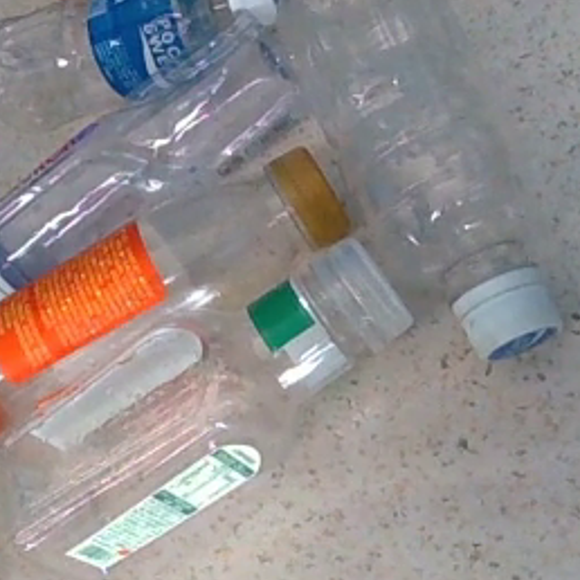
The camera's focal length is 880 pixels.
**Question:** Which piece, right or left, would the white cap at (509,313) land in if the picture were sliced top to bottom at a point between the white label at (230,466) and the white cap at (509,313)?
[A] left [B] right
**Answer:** [B]

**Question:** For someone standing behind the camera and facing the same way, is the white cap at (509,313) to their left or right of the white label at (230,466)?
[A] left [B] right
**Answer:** [B]

